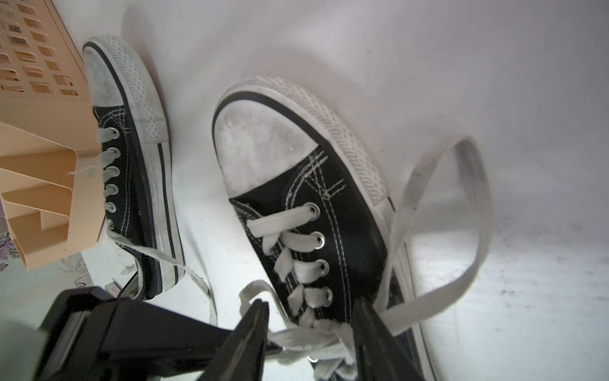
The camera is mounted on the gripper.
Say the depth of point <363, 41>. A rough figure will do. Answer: 106 mm
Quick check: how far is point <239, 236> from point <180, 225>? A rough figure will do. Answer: 95 mm
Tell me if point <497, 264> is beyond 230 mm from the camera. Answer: no
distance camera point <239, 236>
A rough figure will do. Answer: 196 mm
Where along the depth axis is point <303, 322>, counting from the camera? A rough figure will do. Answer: 113 mm
